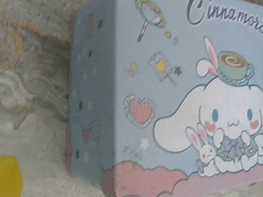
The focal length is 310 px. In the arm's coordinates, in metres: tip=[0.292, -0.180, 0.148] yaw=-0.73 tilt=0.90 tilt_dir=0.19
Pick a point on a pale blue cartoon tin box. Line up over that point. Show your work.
Pale blue cartoon tin box: at (190, 97)
Spot straight below the gripper: (36, 149)
Gap right in the image ≈ 0.065 m
Gap up in the image ≈ 0.032 m
Image right, in the arm's axes = (cos(yaw), sin(yaw)) = (cos(-0.73), sin(-0.73)) = (0.745, -0.667)
Image up, in the arm's axes = (-sin(yaw), cos(yaw)) = (0.667, 0.745)
Move = gap right × image right + gap up × image up = 0.065 × (0.745, -0.667) + 0.032 × (0.667, 0.745) = (0.070, -0.020) m
Target = tip + move = (0.292, -0.180) + (0.070, -0.020) = (0.362, -0.200) m
Length of the move = √(0.070² + (-0.020)²) = 0.073 m
Already lined up (within 0.02 m)? 0.073 ≥ 0.02, so no
